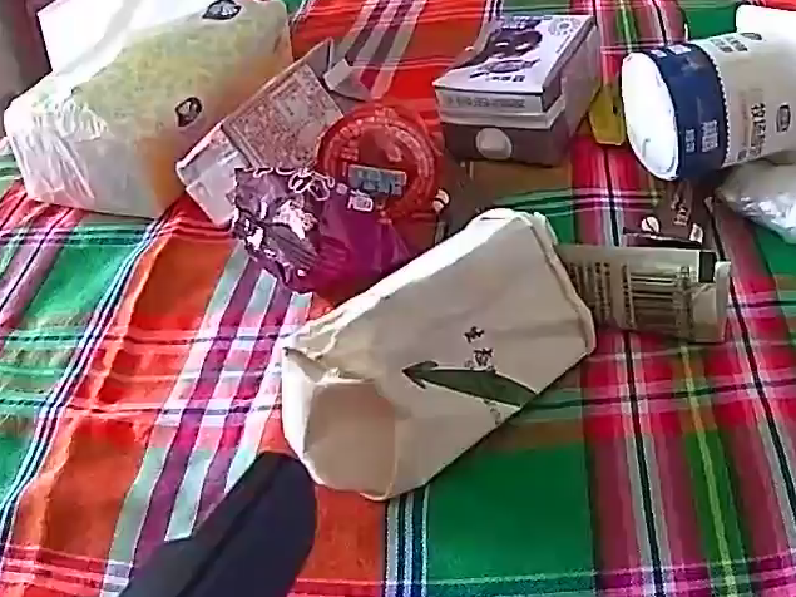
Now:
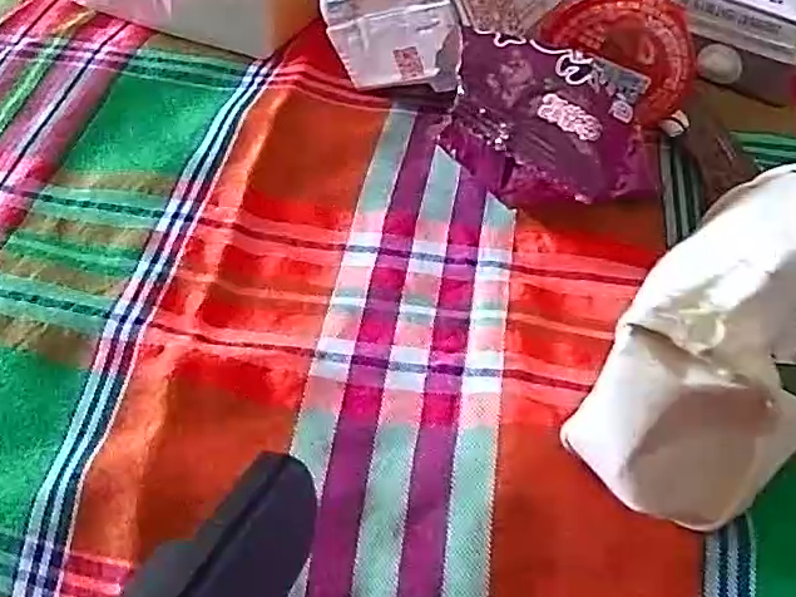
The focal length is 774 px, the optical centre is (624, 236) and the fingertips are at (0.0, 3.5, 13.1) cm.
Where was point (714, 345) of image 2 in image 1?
[325, 353]
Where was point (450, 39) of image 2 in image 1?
[247, 178]
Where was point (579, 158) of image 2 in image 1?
[300, 246]
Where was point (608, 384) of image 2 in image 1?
[286, 395]
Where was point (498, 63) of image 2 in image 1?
[255, 191]
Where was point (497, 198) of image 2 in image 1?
[295, 288]
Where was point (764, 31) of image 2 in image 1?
[513, 108]
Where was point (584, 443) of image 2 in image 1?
[292, 441]
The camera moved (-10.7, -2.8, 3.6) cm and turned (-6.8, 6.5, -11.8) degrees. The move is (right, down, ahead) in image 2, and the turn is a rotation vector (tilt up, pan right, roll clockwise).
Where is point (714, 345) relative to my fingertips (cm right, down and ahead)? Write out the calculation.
In image 1: (325, 353)
Lens distortion: noticeable, but triangulation still works here
Corrected for the turn = (325, 353) rotated by (6.8, -6.5, 11.8) degrees = (213, 189)
Disparity in x = 213 - 714 = -501 px
Pixels from centre = 213 - 624 = -411 px
Depth = (focal length × move right - pixels from centre × move ahead) / disparity = (774 × (-10.7) - (-411) × 3.6) / (-501) = (-8281.8 - (-1479.6)) / (-501) = -6802.2 / (-501) = 13.6 cm
Right of the camera = (x - centre x) × depth / focal length = (714 - 624) × 13.6 / 774 = 1.6 cm
Down from the camera = (y - centre y) × depth / focal length = (345 - 236) × 13.6 / 774 = 1.9 cm
Offset = (right, down, depth) - fingertips = (1.6, 1.9, 13.6) - (0.0, 3.5, 13.1) = (1.6, -1.6, 0.5) cm
Between the fingers? maybe
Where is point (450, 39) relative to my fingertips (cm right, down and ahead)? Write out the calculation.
In image 1: (247, 178)
Lens distortion: too large to triangulate
Depth by eye ≈ 19.7 cm
Right of the camera ≈ -4.6 cm
Down from the camera ≈ -5.2 cm
Offset = (right, down, depth) - fingertips = (-4.6, -5.2, 19.7) - (0.0, 3.5, 13.1) = (-4.6, -8.7, 6.6) cm
Between the fingers? no
